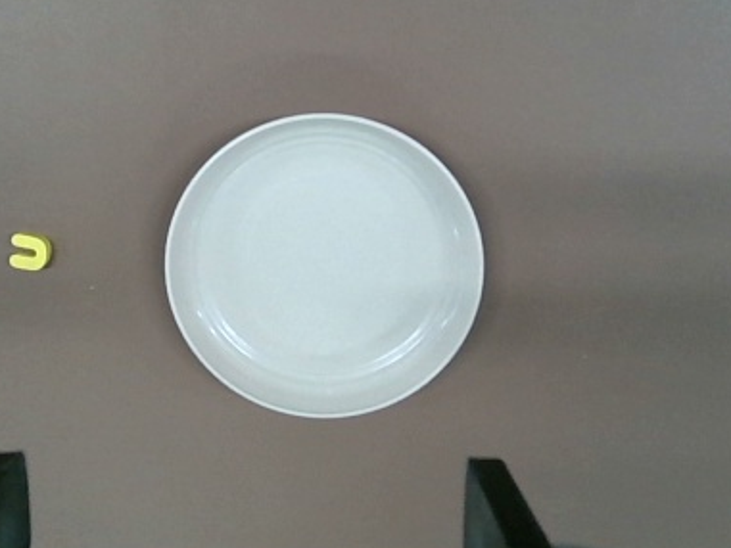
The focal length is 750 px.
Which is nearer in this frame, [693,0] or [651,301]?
[693,0]

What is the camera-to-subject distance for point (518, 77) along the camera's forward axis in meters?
0.456

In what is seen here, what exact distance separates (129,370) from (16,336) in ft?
0.265

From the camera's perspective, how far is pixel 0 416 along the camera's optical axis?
1.680 ft

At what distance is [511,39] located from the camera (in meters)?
0.449

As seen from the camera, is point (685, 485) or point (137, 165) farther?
point (685, 485)

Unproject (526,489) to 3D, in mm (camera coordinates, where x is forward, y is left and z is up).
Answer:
(544, -111, -149)

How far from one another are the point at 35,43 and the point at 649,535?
1.752ft

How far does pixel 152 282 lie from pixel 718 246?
0.368 meters

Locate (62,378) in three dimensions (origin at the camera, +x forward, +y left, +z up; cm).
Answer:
(50.5, 21.0, -7.2)

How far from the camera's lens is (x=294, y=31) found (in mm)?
441

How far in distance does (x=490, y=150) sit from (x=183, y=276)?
20.9cm

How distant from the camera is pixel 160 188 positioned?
46.7 cm

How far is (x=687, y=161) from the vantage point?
0.477 metres

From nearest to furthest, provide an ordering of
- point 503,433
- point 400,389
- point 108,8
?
point 108,8
point 400,389
point 503,433

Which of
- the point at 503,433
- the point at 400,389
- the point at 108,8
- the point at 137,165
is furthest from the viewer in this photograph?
the point at 503,433

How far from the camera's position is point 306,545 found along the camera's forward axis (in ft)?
1.810

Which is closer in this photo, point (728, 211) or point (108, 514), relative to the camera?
point (728, 211)

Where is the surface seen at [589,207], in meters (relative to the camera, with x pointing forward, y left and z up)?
(0.483, -0.142, 0.043)

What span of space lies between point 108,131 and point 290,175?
0.392 ft

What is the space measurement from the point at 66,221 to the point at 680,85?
0.397 m

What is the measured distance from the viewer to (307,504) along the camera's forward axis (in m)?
0.542

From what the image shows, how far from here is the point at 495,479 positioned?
0.140 metres
